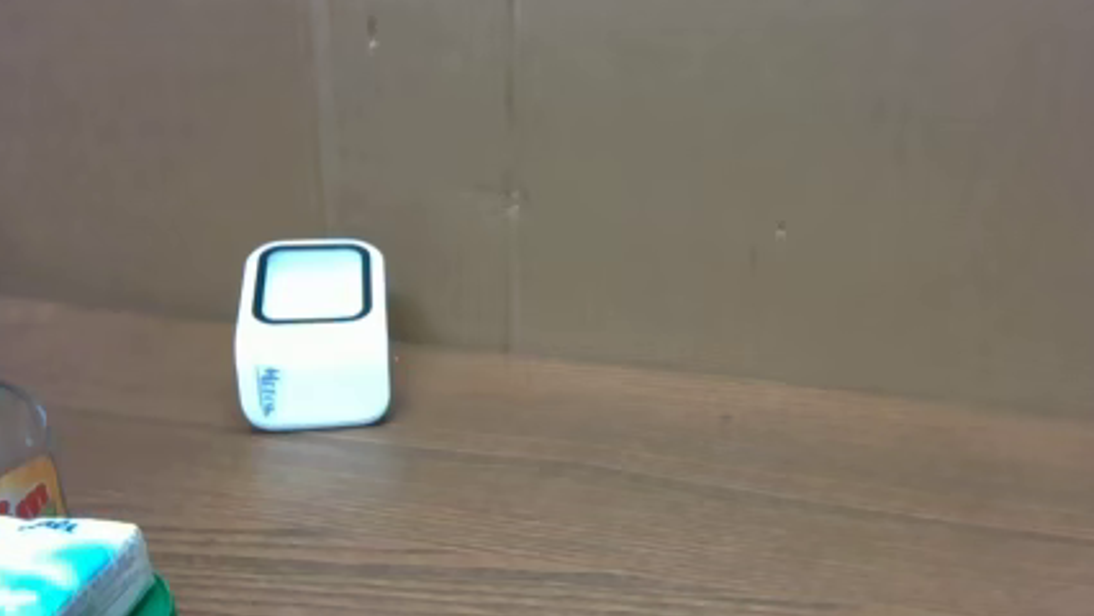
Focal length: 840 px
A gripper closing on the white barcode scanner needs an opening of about 88 mm.
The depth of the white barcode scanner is 508 mm.
